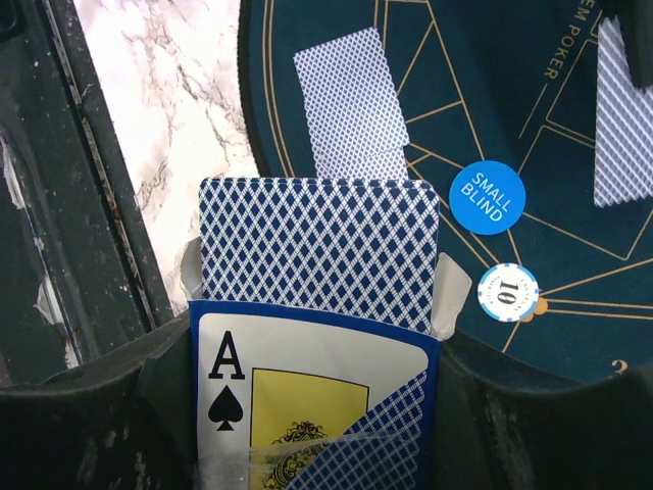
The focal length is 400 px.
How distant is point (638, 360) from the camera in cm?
26.5

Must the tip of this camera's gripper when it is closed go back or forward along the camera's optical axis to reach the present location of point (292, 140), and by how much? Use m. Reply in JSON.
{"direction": "forward", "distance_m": 0.141}

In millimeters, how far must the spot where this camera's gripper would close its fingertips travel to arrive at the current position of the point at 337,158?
161

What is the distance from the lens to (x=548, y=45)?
0.269 meters

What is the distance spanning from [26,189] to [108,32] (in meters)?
0.143

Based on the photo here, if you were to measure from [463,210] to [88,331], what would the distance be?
0.303 meters

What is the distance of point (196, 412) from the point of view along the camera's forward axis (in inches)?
4.19

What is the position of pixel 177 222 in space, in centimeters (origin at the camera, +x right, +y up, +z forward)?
(-11.8, 2.0, 30.7)

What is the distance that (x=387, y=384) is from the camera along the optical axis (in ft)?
0.321

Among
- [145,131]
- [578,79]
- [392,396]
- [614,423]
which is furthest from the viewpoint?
[145,131]

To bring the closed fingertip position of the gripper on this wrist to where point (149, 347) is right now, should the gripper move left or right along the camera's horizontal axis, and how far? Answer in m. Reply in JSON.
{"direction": "left", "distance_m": 0.036}

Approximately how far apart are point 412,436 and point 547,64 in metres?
0.274

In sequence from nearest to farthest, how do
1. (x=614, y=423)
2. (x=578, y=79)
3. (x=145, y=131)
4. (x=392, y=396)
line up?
(x=614, y=423)
(x=392, y=396)
(x=578, y=79)
(x=145, y=131)

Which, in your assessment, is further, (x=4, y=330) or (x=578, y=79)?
(x=4, y=330)

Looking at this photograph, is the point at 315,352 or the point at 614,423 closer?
the point at 614,423

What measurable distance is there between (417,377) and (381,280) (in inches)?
0.98

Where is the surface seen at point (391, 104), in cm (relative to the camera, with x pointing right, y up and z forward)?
(4.3, 10.1, 28.1)

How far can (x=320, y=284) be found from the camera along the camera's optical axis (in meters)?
0.100

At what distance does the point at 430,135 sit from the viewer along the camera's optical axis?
0.915ft

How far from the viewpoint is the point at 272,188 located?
0.335ft

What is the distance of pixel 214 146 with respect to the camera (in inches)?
11.90

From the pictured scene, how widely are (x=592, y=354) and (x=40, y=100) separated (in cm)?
45.9

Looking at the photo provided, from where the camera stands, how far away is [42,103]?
321 mm

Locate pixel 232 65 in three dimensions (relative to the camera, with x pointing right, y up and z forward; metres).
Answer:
(-0.074, 0.137, 0.299)

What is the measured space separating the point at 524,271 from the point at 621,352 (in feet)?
0.278

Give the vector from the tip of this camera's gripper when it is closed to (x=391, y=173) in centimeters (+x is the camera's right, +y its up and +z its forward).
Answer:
(4.9, 7.2, 13.3)

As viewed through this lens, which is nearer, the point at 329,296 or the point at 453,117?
the point at 329,296
